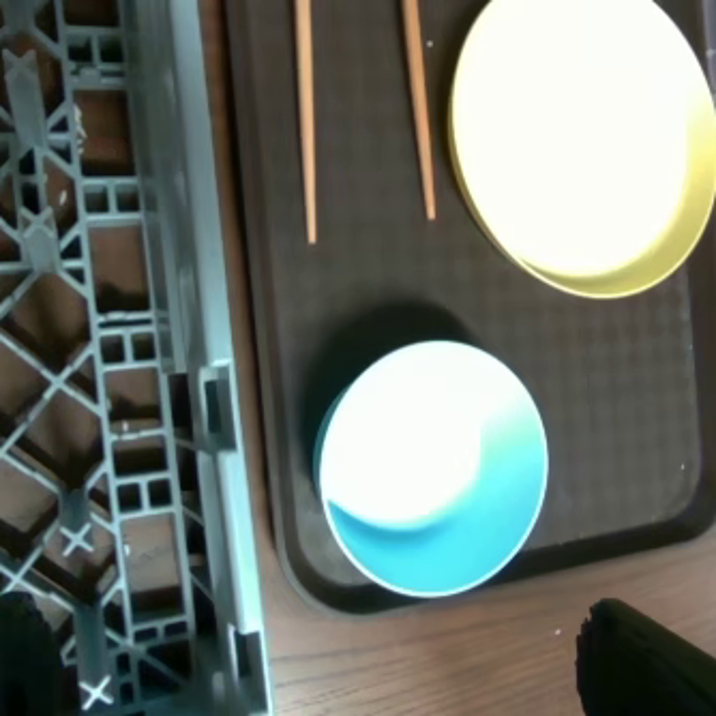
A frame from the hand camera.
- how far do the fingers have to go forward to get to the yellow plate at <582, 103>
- 14.4 inches
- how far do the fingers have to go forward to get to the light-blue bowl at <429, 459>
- 9.7 inches
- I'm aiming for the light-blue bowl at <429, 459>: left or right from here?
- right
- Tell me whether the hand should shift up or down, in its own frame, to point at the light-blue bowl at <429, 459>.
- down
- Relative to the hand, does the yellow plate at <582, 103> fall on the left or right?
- right
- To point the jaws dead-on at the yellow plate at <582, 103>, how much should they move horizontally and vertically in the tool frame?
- 6.2 inches to the right, 1.7 inches up
